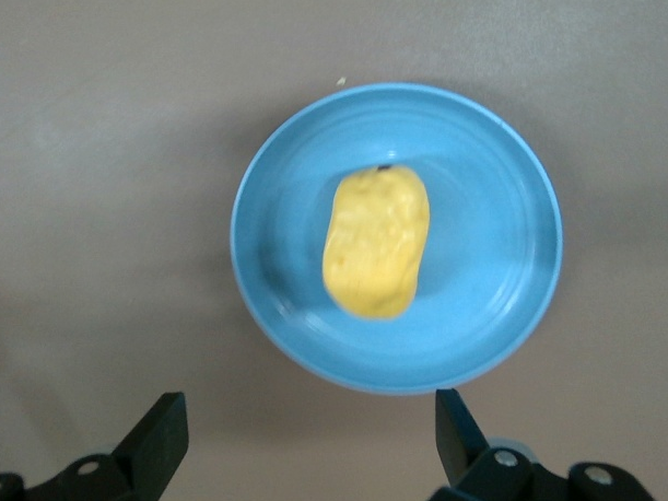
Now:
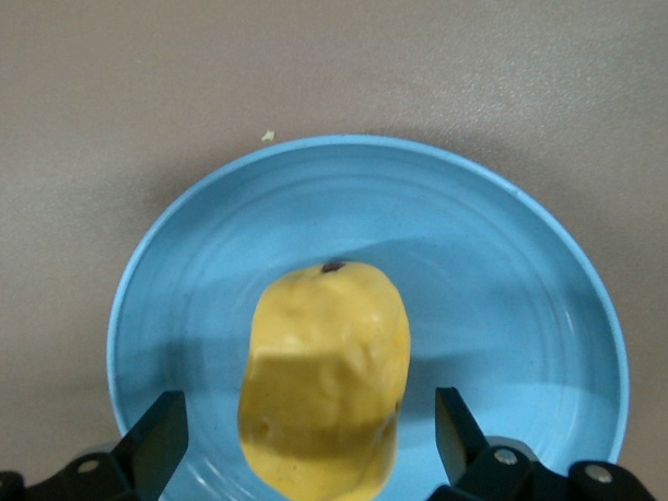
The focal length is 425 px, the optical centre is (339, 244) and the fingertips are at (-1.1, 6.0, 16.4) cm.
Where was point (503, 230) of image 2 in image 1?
[493, 150]
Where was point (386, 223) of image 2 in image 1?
[418, 143]
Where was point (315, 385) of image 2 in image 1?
[373, 234]
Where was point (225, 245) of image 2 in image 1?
[309, 155]
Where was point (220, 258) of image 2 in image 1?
[305, 164]
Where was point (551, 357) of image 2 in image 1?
[518, 237]
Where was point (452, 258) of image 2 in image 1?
[459, 168]
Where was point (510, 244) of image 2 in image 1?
[497, 160]
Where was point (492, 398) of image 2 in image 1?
[477, 264]
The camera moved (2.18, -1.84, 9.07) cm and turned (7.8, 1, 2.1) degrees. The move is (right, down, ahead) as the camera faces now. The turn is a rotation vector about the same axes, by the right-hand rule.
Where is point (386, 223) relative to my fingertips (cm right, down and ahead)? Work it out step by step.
Same point in image 1: (418, 143)
Lens distortion: small
With the camera's turn undone = (418, 143) rotated by (-7.8, -1, -2.1) degrees = (406, 200)
Parallax in y = 200 - 223 = -23 px
Pixels from centre = 200 - 244 = -44 px
Depth = (focal length · move down - pixels from centre · move ahead) / parallax = (425 · (-1.84) - (-44) · 9.07) / (-23) = (-782 - (-399.08)) / (-23) = -382.92 / (-23) = 16.6 cm
Right of the camera = (x - centre x) · depth / focal length = (386 - 339) · 16.6 / 425 = 1.8 cm
Down from the camera = (y - centre y) · depth / focal length = (223 - 244) · 16.6 / 425 = -0.8 cm
Offset = (right, down, depth) - fingertips = (1.8, -0.8, 16.6) - (-1.1, 6.0, 16.4) = (2.9, -6.8, 0.2) cm
If I closed now, would that point be between the fingertips? no
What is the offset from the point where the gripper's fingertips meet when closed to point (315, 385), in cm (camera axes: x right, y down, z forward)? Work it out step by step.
Same point in image 1: (373, 234)
Lens distortion: small
With the camera's turn undone = (373, 234) rotated by (-7.8, -1, -2.1) degrees = (366, 291)
Parallax in y = 291 - 385 = -94 px
Pixels from centre = 291 - 244 = 47 px
Depth = (focal length · move down - pixels from centre · move ahead) / parallax = (425 · (-1.84) - 47 · 9.07) / (-94) = (-782 - 426.29) / (-94) = -1208.29 / (-94) = 12.9 cm
Right of the camera = (x - centre x) · depth / focal length = (315 - 339) · 12.9 / 425 = -0.7 cm
Down from the camera = (y - centre y) · depth / focal length = (385 - 244) · 12.9 / 425 = 4.3 cm
Offset = (right, down, depth) - fingertips = (-0.7, 4.3, 12.9) - (-1.1, 6.0, 16.4) = (0.4, -1.7, -3.5) cm
If I closed now, would that point be between the fingertips? no
